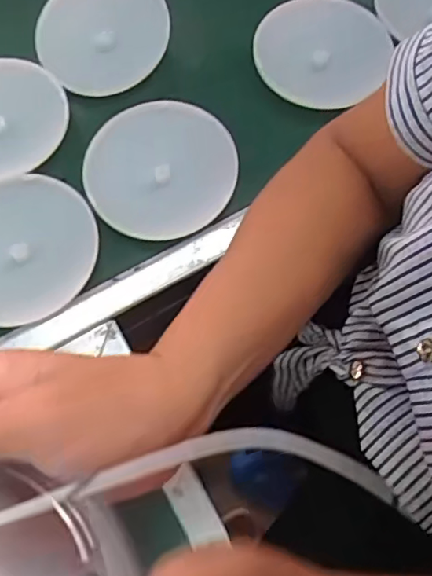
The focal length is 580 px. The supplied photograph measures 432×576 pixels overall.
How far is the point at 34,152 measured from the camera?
18.34 inches

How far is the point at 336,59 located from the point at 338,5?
0.149 ft

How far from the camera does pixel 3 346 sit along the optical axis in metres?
0.40

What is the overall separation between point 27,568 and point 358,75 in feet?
1.44

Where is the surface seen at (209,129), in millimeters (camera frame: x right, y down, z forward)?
(-5, -119, 428)

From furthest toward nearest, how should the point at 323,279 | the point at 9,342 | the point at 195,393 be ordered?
the point at 9,342, the point at 323,279, the point at 195,393

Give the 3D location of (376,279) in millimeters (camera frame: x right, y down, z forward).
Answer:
(112, -6, 402)

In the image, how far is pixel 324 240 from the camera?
1.014 ft

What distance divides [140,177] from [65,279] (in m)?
0.09

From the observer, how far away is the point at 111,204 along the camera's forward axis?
0.42 m

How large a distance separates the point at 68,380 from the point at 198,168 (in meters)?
0.24

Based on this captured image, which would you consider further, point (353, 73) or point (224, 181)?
point (353, 73)

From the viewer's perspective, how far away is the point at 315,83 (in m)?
0.48

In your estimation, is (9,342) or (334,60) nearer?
(9,342)

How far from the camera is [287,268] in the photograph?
0.974 ft

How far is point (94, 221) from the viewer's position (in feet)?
1.38

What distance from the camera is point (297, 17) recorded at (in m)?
0.47

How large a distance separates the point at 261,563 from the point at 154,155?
298mm

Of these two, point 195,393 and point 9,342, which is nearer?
point 195,393

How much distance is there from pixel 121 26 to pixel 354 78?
0.672 feet

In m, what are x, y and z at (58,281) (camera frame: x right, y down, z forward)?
(-0.112, -0.005, 0.415)

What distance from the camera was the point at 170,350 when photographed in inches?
9.88

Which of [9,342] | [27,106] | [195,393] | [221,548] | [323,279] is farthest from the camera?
[27,106]
